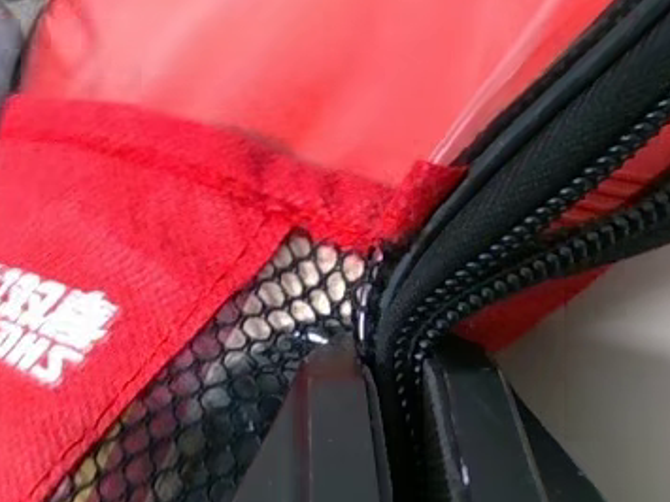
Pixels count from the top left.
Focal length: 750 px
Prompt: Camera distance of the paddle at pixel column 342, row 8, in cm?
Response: 12.4 centimeters

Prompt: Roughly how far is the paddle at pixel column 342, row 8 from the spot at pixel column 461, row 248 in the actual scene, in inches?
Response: 2.4 inches

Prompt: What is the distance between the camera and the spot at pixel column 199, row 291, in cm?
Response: 10.6 centimeters

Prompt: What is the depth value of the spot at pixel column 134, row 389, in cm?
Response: 10.3 centimeters

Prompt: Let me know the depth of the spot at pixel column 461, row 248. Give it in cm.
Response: 8.0 centimeters

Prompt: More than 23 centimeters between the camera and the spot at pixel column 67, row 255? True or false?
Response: false

